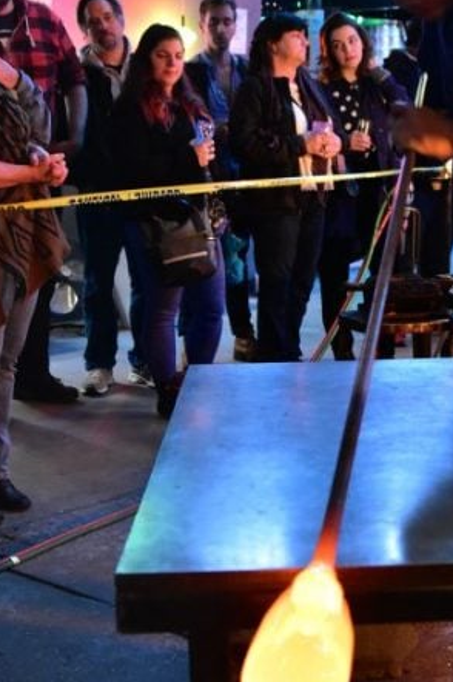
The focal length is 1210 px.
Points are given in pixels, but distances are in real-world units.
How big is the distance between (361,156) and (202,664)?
4.83 m

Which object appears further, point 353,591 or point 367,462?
point 367,462

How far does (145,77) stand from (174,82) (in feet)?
0.51

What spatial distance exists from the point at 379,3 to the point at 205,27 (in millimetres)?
8193

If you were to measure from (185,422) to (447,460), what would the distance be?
2.02 ft

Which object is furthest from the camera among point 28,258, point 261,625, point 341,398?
point 28,258

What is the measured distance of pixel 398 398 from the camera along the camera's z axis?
2.82m

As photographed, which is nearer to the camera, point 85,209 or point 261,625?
point 261,625

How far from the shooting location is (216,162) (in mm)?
6269

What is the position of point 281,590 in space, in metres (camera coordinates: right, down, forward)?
(0.08, 0.37, 1.83)

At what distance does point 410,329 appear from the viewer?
16.3 feet

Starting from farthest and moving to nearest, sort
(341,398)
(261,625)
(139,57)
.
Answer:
(139,57)
(341,398)
(261,625)

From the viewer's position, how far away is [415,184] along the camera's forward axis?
723 centimetres

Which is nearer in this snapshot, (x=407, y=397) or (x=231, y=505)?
(x=231, y=505)

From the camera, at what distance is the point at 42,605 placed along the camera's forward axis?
12.5 feet

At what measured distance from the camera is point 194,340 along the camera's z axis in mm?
5899

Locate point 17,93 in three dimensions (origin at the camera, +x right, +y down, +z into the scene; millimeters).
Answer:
(-870, -1039, 5138)

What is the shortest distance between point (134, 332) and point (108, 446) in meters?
1.39

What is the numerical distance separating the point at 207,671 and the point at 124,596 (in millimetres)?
257

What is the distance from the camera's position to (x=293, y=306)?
6212 mm

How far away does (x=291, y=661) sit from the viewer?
1752mm

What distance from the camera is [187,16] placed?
9.68 meters

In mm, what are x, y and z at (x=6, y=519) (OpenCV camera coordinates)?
(-800, 651, 4580)
